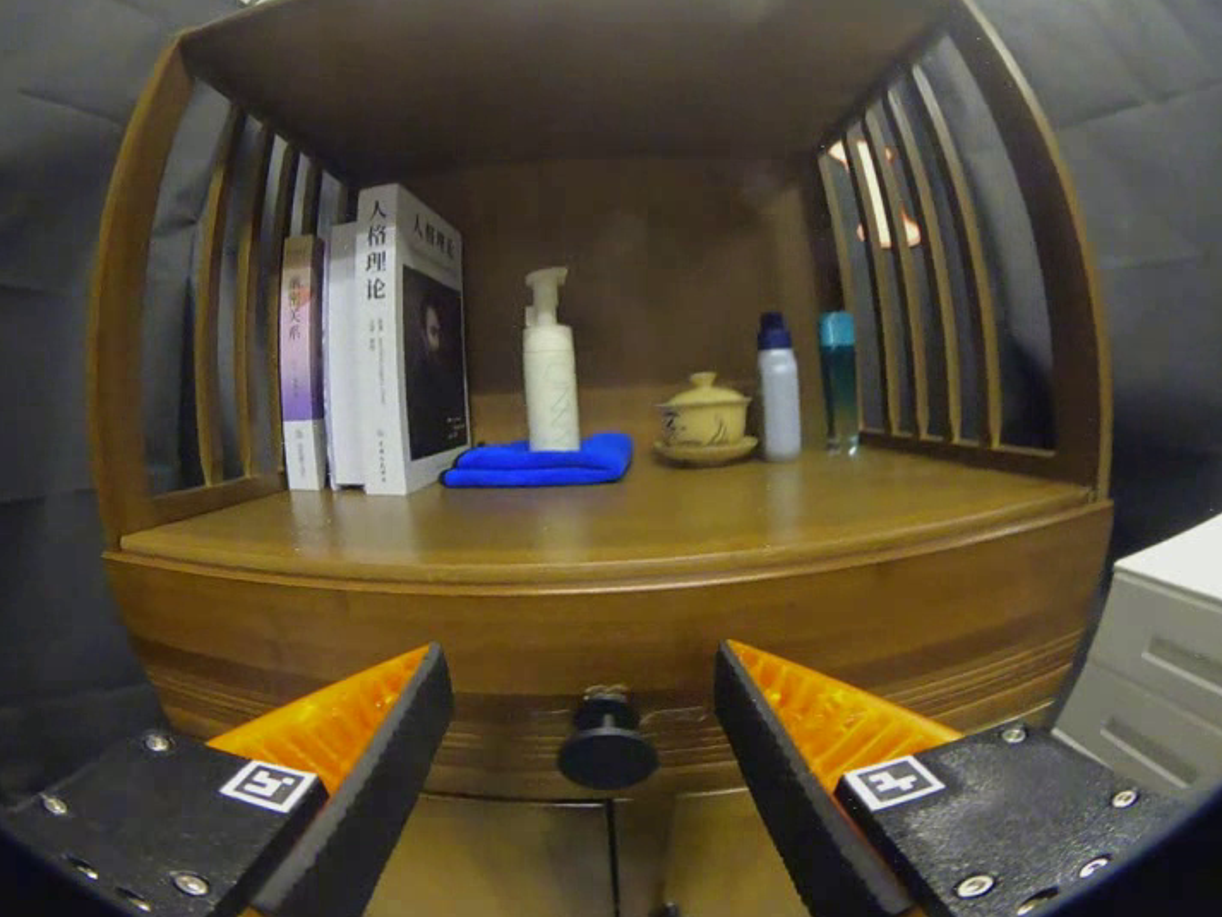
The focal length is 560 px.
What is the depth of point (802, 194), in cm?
54.2
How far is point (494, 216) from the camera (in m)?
0.551
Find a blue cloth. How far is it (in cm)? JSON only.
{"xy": [540, 465], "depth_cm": 39.9}
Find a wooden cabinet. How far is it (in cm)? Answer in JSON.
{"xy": [292, 633], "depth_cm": 20.1}
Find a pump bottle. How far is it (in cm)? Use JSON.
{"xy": [549, 367], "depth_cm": 45.0}
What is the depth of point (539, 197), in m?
0.550
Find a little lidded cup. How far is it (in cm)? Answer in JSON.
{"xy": [705, 417], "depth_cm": 43.6}
